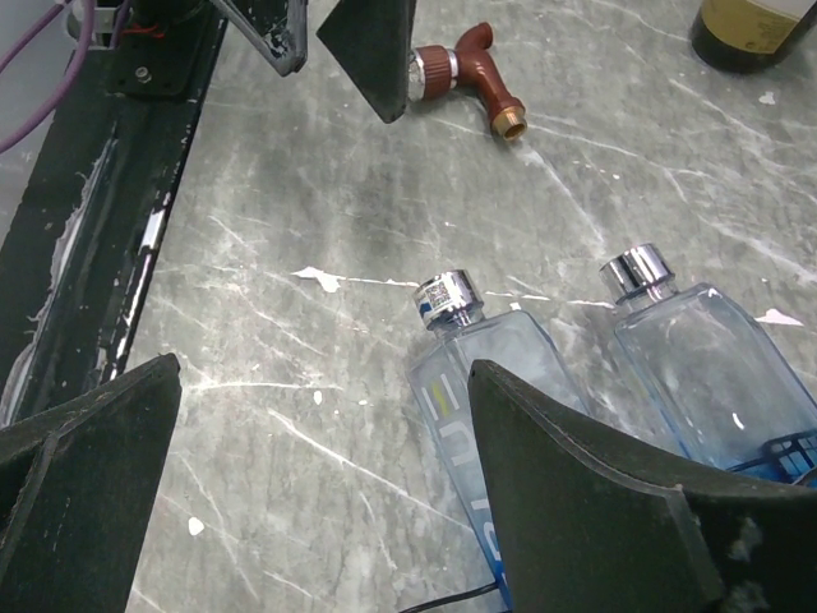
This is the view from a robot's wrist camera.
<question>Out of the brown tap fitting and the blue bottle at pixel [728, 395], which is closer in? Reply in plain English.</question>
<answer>When the brown tap fitting and the blue bottle at pixel [728, 395] are compared by distance to the camera, the closer is the blue bottle.</answer>
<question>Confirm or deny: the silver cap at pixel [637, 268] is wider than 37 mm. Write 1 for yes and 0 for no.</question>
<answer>0</answer>
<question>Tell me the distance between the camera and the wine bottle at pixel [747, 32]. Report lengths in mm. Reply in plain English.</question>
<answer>The camera sees the wine bottle at pixel [747, 32] at a depth of 388 mm.</answer>
